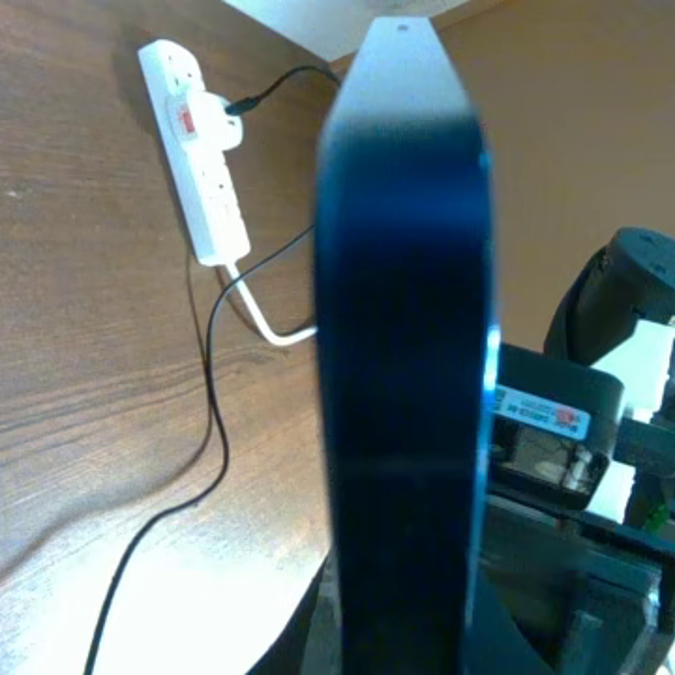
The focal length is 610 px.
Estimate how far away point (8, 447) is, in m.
0.36
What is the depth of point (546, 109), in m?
0.87
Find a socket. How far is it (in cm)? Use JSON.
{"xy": [199, 130], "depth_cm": 53.0}
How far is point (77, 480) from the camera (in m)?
0.40
